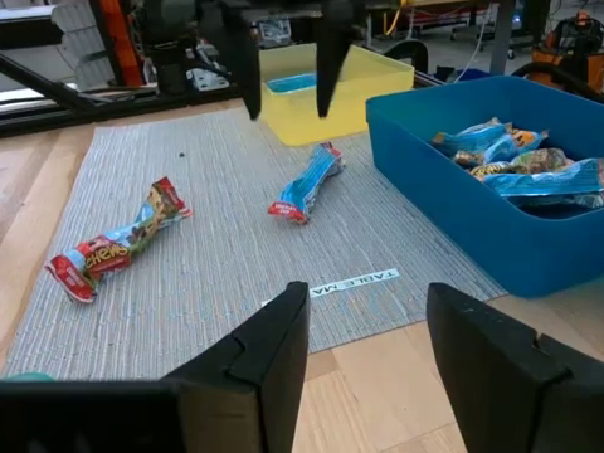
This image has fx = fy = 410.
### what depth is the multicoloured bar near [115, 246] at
31.8 cm.

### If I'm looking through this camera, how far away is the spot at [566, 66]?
234.0 cm.

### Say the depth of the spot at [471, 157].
38.6 cm.

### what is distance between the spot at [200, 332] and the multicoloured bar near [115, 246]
10.7 cm.

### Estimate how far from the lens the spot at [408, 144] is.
33.9 cm.

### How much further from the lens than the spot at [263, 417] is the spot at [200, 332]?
20.6 cm.

